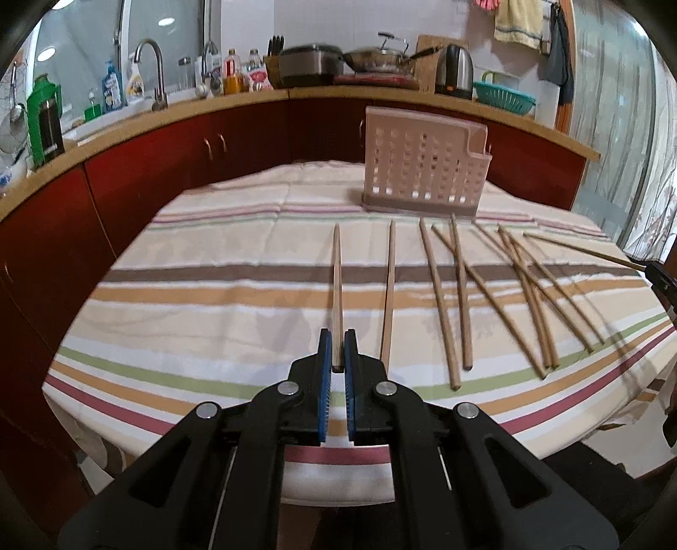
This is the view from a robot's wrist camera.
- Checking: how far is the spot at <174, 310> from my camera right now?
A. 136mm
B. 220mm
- B
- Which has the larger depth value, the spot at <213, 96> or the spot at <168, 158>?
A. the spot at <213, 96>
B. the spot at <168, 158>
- A
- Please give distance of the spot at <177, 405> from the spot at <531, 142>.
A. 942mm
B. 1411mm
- A
